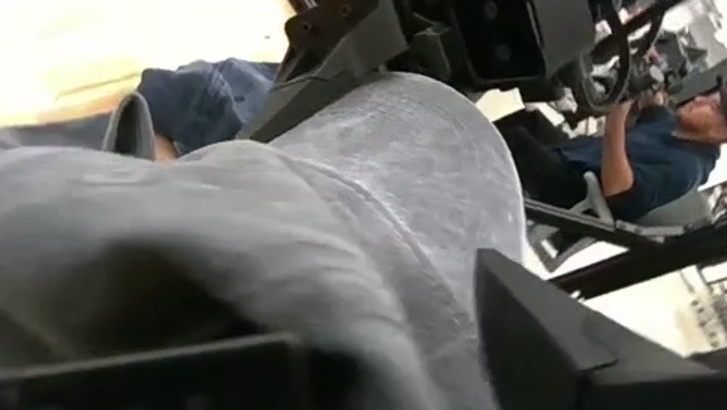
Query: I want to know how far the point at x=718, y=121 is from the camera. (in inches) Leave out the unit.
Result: 58.7
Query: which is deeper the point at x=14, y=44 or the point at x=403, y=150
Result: point at x=14, y=44
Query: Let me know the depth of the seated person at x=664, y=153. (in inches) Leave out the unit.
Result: 64.9
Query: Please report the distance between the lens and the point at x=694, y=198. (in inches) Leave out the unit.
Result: 67.8
